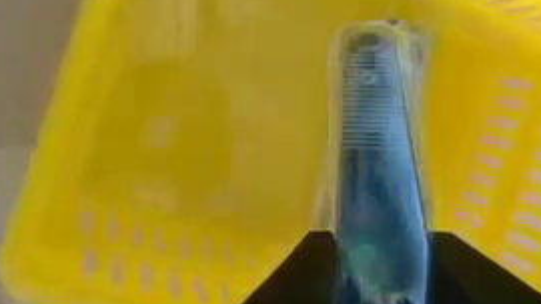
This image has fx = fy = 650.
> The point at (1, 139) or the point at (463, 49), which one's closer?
The point at (1, 139).
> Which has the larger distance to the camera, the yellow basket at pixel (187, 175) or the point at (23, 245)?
The yellow basket at pixel (187, 175).
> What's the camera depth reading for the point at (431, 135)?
220 mm.
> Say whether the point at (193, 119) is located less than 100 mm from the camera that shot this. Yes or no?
No.
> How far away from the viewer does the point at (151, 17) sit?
184 mm.
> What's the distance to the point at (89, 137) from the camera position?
186 mm.
